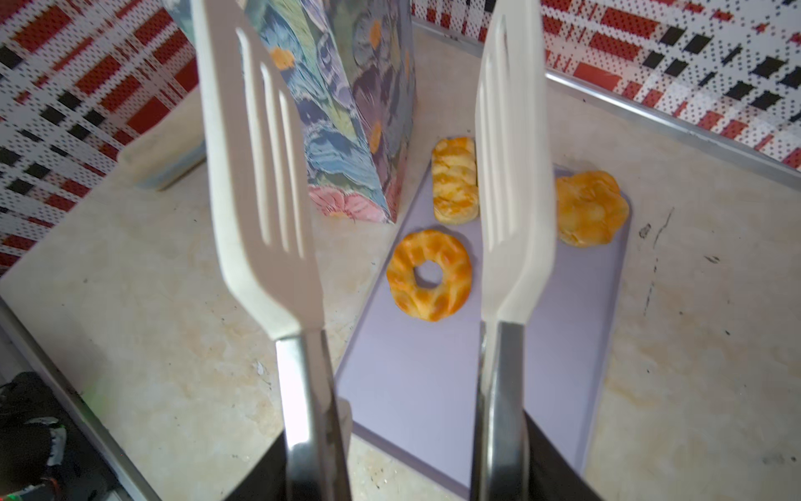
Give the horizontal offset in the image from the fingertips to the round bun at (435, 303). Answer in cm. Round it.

Looks like 4 centimetres to the right.

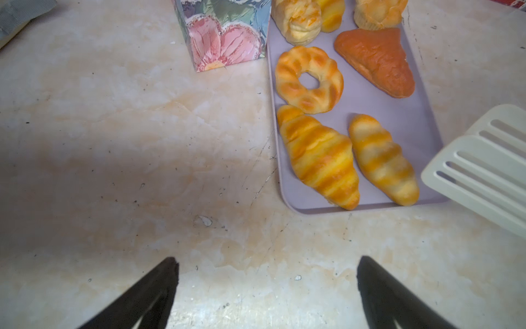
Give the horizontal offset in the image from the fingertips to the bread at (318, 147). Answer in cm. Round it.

Looks like 6 centimetres to the right.

